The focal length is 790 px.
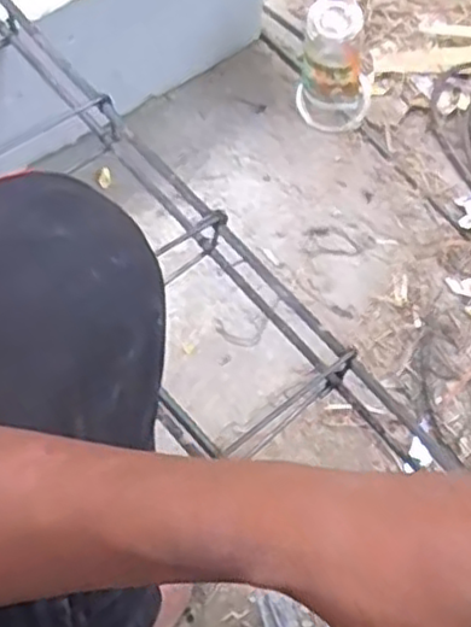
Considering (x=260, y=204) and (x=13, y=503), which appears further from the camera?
(x=260, y=204)

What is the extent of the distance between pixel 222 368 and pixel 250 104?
35.4 cm

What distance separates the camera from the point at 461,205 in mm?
941

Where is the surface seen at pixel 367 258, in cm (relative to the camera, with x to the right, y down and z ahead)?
(15.2, -6.3, 90.1)

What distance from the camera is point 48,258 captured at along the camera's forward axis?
1.191 ft

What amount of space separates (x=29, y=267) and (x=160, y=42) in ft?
2.070

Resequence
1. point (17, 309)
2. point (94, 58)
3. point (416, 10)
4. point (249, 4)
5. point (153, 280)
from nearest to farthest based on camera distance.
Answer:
point (17, 309)
point (153, 280)
point (94, 58)
point (249, 4)
point (416, 10)

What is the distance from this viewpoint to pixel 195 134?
981 mm

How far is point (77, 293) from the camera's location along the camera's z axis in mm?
365

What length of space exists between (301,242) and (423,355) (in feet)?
0.622

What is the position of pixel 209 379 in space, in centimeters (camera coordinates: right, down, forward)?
(-2.8, 7.2, 85.6)

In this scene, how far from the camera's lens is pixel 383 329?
872 millimetres

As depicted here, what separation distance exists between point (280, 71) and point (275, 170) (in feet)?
0.486

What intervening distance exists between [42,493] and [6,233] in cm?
12.9

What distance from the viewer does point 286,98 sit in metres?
0.999

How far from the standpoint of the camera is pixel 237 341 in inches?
34.42

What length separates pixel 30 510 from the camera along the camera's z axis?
29.0 centimetres

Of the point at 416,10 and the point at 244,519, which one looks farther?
the point at 416,10

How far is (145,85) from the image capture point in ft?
3.161

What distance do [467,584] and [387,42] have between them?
916 mm

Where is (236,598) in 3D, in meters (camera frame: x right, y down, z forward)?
(0.001, 0.279, 0.758)

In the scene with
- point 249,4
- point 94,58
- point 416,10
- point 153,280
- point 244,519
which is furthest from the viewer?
point 416,10

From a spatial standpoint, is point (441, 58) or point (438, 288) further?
point (441, 58)
